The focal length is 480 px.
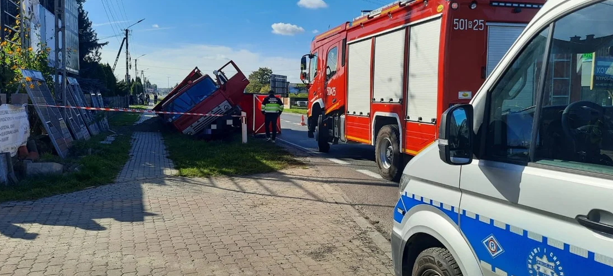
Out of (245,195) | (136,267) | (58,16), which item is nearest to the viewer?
(136,267)

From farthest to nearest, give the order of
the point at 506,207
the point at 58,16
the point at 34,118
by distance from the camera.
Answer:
the point at 58,16, the point at 34,118, the point at 506,207

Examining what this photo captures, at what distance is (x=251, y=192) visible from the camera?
8053 mm

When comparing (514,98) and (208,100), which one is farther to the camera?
(208,100)

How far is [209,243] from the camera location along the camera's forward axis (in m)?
5.32

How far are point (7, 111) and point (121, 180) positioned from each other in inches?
84.2

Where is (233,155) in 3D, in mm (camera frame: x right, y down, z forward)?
(-1760, 429, 11628)

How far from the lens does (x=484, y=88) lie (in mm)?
2734

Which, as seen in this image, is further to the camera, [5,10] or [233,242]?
[5,10]

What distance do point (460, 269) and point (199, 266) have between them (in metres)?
2.75

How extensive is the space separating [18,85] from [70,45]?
13.9 meters

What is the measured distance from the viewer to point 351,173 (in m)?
9.98

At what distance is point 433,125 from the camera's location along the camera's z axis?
7473 millimetres

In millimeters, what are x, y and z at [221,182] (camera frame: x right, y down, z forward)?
(-1555, 816, 8859)

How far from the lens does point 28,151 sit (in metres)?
9.33

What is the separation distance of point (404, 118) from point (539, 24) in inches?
235

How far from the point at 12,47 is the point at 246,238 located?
846cm

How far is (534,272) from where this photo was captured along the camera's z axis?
2.20 m

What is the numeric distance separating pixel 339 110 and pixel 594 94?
933 centimetres

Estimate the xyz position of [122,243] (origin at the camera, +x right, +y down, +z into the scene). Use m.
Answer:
(-1.99, 1.15, 5.25)

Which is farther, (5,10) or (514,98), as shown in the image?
(5,10)

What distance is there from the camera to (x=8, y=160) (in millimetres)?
7782

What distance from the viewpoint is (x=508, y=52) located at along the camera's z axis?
260cm
